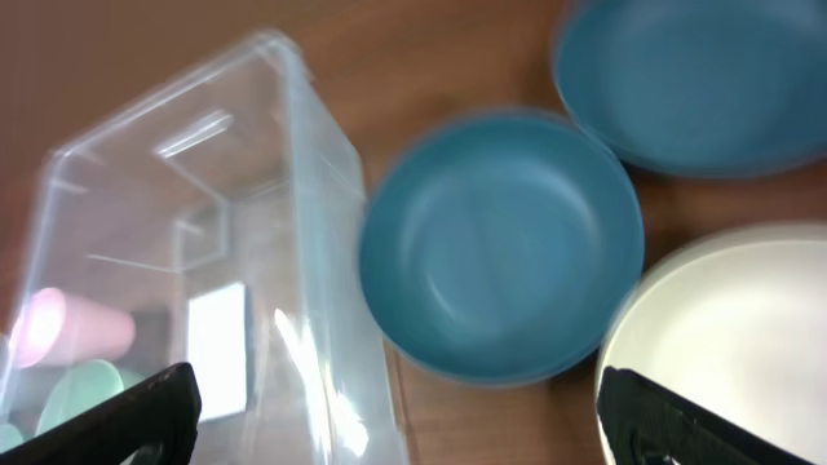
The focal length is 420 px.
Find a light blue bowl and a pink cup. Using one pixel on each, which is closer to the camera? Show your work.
Light blue bowl: pixel (500, 251), depth ~ 33.4 cm
Pink cup: pixel (70, 330), depth ~ 37.5 cm
Comparison: 33.4 < 37.5
Answer: light blue bowl
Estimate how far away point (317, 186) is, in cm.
29.4
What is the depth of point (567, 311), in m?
0.299
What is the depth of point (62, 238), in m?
0.379
